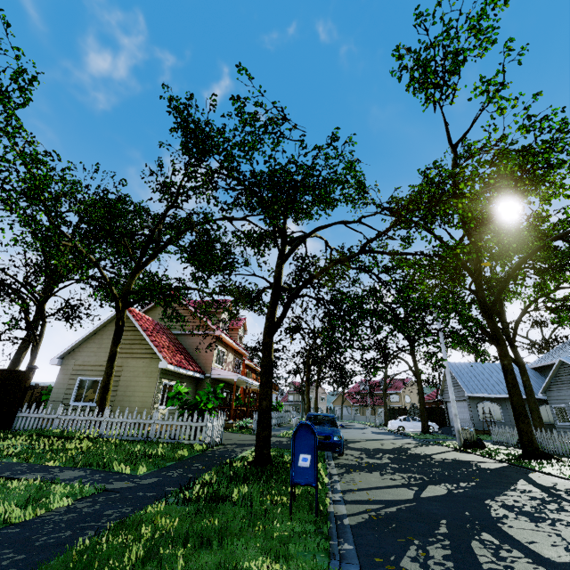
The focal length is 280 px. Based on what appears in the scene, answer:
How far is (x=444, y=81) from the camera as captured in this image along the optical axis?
33.6 ft

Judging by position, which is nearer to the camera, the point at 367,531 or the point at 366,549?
the point at 366,549

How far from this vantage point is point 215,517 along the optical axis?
13.3 feet

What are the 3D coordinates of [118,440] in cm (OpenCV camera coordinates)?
(-581, 544, 998)

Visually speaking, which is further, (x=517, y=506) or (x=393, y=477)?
(x=393, y=477)

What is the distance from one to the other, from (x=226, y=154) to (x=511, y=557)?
9429mm

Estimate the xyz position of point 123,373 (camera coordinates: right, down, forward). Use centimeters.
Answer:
(-877, 481, 1547)

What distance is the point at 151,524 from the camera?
11.8 ft

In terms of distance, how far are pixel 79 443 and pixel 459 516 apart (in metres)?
10.5

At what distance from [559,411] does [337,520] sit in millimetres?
27737

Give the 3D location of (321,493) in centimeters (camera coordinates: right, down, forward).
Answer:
(71, 398, 544)

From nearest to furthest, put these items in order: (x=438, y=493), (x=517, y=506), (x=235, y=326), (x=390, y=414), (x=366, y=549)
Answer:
(x=366, y=549) → (x=517, y=506) → (x=438, y=493) → (x=235, y=326) → (x=390, y=414)

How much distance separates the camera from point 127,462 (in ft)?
23.1

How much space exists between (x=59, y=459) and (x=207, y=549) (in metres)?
5.57

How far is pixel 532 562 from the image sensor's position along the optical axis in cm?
332

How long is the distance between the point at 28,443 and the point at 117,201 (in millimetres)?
23522

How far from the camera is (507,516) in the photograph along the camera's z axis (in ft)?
16.1

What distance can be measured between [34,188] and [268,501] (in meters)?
11.5

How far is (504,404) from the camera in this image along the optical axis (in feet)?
82.8

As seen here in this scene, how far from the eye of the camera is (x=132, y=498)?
4789mm

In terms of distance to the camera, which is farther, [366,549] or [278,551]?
[366,549]

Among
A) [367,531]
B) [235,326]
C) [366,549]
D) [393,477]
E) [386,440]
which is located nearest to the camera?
[366,549]

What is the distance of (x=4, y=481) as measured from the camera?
4.97 m
